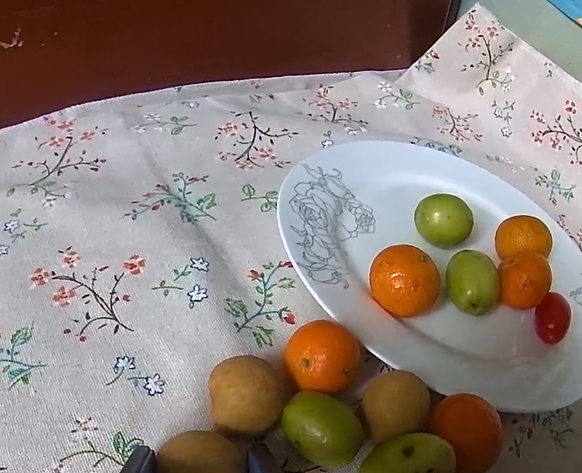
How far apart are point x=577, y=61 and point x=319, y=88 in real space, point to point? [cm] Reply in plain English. The segment joining point x=577, y=61 and point x=319, y=88 has a length of 22.9 cm.
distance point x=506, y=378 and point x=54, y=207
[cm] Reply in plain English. The segment joining point x=506, y=378 and point x=54, y=207 has a length of 24.3 cm.
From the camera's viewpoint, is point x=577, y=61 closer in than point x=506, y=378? No
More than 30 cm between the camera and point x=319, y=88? Yes
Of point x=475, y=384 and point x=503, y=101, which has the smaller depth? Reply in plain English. Comparing point x=475, y=384 with point x=503, y=101, the nearer to the camera is point x=475, y=384.
